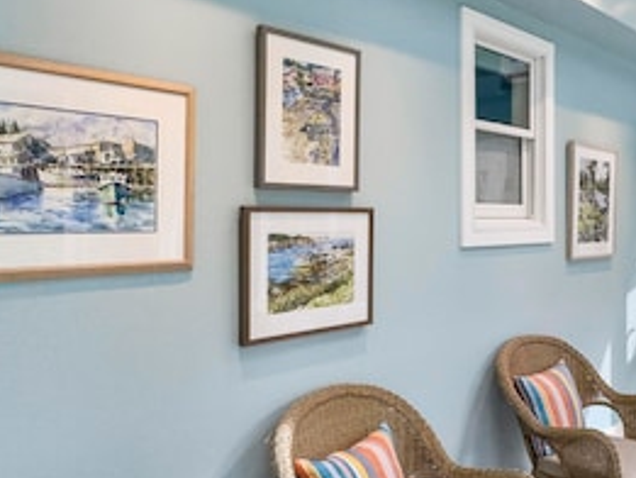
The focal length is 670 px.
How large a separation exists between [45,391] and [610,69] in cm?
344

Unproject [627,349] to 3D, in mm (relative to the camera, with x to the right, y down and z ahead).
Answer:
(1978, 707, 3963)

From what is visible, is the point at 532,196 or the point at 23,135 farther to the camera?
the point at 532,196

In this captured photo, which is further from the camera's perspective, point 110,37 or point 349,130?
point 349,130

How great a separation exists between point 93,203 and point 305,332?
2.45ft

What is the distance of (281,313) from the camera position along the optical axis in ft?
7.28

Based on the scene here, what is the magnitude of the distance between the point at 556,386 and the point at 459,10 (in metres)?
1.69

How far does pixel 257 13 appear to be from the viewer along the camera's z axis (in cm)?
224

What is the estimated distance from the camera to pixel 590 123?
12.1 feet

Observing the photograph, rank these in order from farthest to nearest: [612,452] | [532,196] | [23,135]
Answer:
1. [532,196]
2. [612,452]
3. [23,135]

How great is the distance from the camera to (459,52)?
9.39ft

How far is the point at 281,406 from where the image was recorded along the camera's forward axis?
2228mm

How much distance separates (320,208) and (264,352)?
0.51 meters

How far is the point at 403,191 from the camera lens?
2.63m

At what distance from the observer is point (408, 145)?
2648 mm

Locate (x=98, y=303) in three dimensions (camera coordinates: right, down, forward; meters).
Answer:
(-0.53, 0.18, 1.89)

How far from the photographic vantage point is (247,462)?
214cm

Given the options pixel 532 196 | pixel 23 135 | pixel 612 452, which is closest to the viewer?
pixel 23 135

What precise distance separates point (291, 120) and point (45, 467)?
118 centimetres

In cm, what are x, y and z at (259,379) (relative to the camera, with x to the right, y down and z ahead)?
(-17, 45, 219)

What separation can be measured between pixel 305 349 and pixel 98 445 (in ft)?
2.28

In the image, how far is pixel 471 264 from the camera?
2.90m
